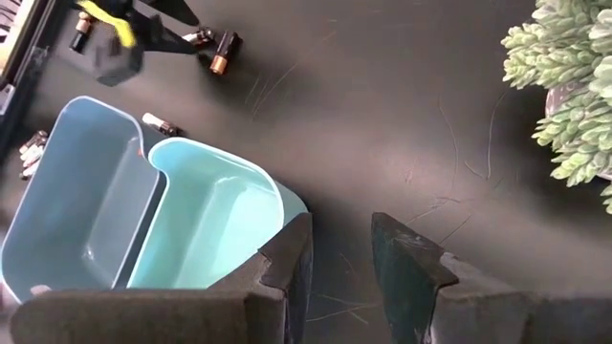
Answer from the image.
1. Is the camera more than 210 mm away from point [202, 90]?
yes
2. Need depth of point [336, 194] from the camera. Reply in plain English.
About 273 mm from the camera.
3. Point [333, 119]: more than 550 mm from the lens or not?
no
4. What's the depth of point [350, 198] in this frame? Reply in plain English.
It's 267 mm away.
5. From this vantage point, how far off is point [332, 97]? Reply in plain English.
Close to 292 mm.
6. Of the two, point [467, 143] and point [60, 177], which one is farther back? Reply in plain English.
point [60, 177]
